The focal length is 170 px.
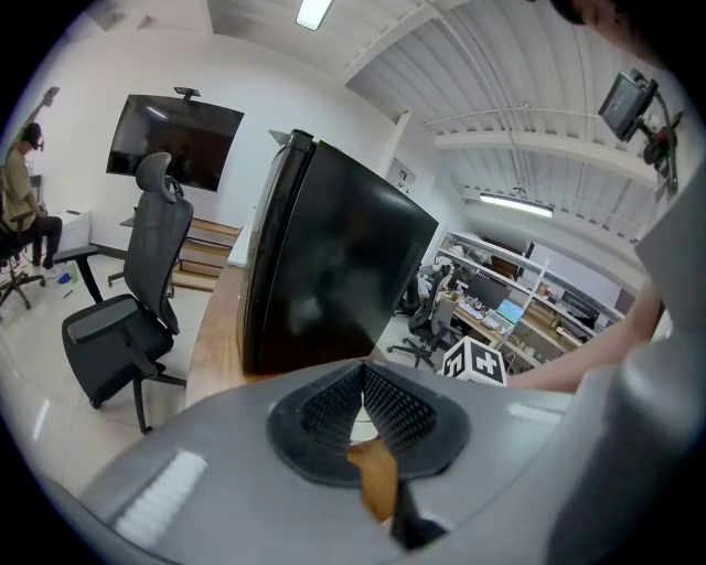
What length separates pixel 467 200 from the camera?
325.4 cm

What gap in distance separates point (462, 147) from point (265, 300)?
281.3 centimetres

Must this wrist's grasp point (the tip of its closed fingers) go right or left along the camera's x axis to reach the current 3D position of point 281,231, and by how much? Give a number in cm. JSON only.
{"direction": "left", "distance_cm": 11.6}

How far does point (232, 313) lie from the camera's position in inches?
18.11

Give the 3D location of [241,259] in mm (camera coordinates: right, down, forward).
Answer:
(-601, -113, 771)

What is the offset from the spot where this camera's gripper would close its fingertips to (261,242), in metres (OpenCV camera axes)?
(-0.146, -0.111, 0.114)

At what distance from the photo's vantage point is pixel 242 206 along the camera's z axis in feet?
4.720

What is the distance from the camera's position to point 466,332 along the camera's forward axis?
269.0 cm

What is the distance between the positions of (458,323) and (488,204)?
2.660 m

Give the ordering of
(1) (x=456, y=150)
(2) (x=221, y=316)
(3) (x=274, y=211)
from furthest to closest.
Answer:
(1) (x=456, y=150) → (2) (x=221, y=316) → (3) (x=274, y=211)

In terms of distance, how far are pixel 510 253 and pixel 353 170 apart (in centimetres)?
374.8

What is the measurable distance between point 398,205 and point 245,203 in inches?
70.41

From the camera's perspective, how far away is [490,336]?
150.1 centimetres

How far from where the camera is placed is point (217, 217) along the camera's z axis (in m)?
1.361

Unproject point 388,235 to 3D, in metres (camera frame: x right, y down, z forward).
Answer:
(0.068, -0.093, 0.327)

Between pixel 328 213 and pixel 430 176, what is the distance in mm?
2762

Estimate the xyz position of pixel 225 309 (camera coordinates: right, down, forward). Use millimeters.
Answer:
(-423, 92, 459)

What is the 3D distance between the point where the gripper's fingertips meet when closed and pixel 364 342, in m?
0.383

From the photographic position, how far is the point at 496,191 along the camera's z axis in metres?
2.374

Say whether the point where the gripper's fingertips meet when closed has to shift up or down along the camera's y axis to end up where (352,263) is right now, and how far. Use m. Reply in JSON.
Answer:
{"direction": "up", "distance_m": 0.088}

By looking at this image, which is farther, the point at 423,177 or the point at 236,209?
the point at 423,177

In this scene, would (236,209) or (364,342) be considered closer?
(364,342)

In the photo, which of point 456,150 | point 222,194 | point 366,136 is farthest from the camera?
point 456,150

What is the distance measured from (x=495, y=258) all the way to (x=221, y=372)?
5.435m

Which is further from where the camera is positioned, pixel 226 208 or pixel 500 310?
pixel 500 310

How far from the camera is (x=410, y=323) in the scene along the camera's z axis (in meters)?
1.703

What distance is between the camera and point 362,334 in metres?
0.447
